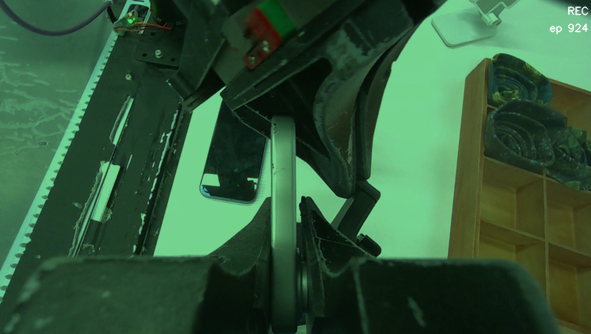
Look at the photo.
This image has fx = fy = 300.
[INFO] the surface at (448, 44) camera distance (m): 0.510
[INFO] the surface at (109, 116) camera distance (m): 0.390
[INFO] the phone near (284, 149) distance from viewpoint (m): 0.097
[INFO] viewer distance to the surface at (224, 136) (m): 0.395
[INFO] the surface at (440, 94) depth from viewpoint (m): 0.472
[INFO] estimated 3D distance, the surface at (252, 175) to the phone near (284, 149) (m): 0.288
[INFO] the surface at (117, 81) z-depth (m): 0.411
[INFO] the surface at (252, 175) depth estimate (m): 0.380
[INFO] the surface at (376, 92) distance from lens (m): 0.126
